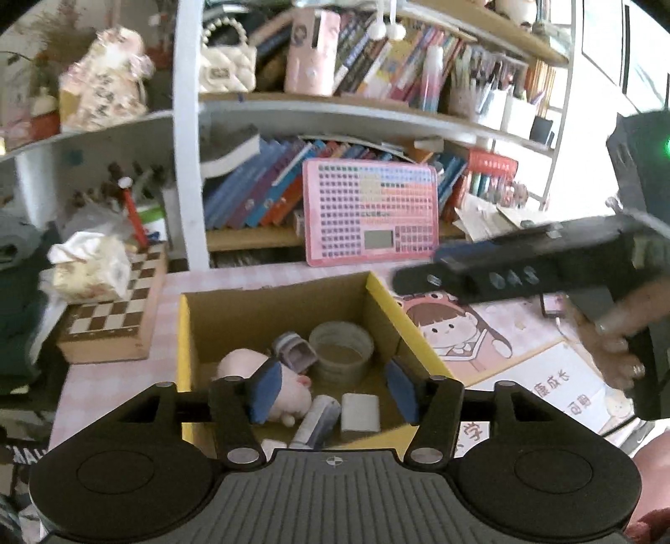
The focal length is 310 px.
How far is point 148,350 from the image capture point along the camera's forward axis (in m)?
0.389

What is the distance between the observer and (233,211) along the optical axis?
0.628 meters

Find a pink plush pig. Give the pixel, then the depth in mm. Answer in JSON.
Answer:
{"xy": [241, 364], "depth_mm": 304}

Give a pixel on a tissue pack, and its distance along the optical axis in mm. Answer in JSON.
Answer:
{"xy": [90, 268], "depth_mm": 359}

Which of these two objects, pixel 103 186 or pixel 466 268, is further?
pixel 103 186

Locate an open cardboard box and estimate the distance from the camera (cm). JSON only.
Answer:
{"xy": [379, 304], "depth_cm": 38.2}

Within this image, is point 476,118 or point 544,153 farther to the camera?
point 544,153

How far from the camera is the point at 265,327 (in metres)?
0.391

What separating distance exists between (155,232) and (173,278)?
12.0 cm

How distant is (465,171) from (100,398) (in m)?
0.929

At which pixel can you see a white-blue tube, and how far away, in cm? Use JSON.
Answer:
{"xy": [320, 419], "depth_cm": 31.1}

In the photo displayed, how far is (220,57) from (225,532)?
58.0 centimetres

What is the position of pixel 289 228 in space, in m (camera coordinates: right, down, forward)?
(-0.102, -0.133, 0.677)

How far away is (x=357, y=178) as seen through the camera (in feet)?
2.038

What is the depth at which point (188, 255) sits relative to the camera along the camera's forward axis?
55.9 cm

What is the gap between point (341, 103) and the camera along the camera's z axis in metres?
0.522

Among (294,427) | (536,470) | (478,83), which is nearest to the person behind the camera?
(536,470)

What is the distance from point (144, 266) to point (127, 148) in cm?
40.3

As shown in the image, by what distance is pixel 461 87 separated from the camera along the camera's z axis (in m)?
0.565

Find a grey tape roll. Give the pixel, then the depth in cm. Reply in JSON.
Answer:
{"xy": [341, 352], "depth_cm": 41.1}

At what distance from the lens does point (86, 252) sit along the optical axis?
0.366 meters

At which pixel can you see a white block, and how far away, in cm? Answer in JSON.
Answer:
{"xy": [360, 412], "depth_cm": 33.0}

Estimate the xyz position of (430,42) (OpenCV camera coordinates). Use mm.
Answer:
(210, -550, 513)
